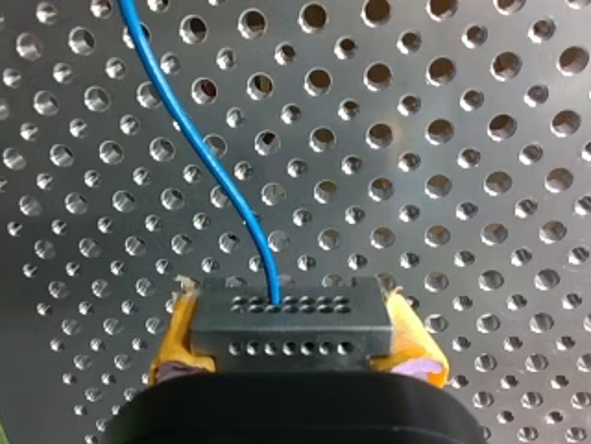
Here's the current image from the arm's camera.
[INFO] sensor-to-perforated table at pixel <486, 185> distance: 0.202m
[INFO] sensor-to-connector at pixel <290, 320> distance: 0.120m
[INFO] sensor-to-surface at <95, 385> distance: 0.265m
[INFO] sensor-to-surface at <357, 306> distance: 0.125m
